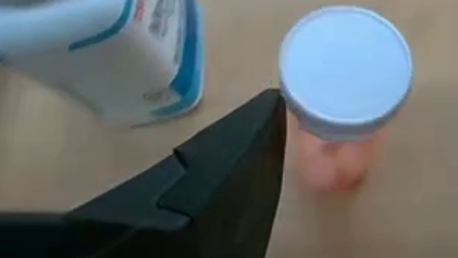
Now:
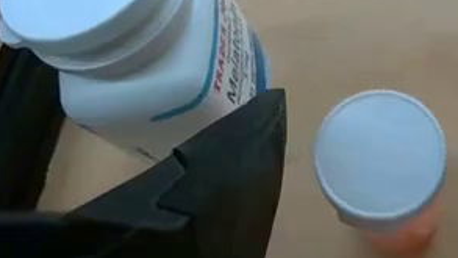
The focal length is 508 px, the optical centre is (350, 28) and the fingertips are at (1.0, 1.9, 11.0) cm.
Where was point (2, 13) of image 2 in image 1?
out of view
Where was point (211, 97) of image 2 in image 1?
[131, 28]
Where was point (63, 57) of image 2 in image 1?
out of view
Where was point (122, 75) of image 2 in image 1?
[33, 1]
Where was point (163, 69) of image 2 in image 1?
out of view
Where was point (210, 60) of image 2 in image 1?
out of view
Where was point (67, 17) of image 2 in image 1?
out of view
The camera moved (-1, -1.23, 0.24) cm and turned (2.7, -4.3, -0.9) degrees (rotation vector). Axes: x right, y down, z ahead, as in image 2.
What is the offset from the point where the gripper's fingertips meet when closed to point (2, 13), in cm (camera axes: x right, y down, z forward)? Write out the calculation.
In image 1: out of view, so can't triangulate
Depth ≈ 10.5 cm
Right of the camera = (x − centre x) × depth ÷ focal length = (2 − 350) × 10.5 ÷ 508 = -7.2 cm
Down from the camera = (y − centre y) × depth ÷ focal length = (13 − 28) × 10.5 ÷ 508 = -0.3 cm
From the fingertips = (right, down, depth) − fingertips = (-7.2, -0.3, 10.5) − (1.0, 1.9, 11.0) = (-8.2, -2.2, -0.5) cm
Would closing now pinch that exact spot? no
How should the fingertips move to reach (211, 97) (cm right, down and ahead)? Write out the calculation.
In image 1: (131, 28)
Lens distortion: small
Without the rotation = (131, 28) rotated by (-2.7, 4.3, 0.9) degrees = (175, 49)
Shift in y = 49 − 97 = -48 px
Pixels from centre = 49 − 28 = 21 px
Depth = (focal length × move down − pixels from centre × move ahead) ÷ shift = (508 × (-1.23) − 21 × 0.24) ÷ (-48) = (-624.84 − 5.04) ÷ (-48) = -629.88 ÷ (-48) = 13.1 cm
Right of the camera = (x − centre x) × depth ÷ focal length = (211 − 350) × 13.1 ÷ 508 = -3.6 cm
Down from the camera = (y − centre y) × depth ÷ focal length = (97 − 28) × 13.1 ÷ 508 = 1.8 cm
From the fingertips = (right, down, depth) − fingertips = (-3.6, 1.8, 13.1) − (1.0, 1.9, 11.0) = (-4.6, -0.1, 2.1) cm
Would closing now pinch that exact spot? no
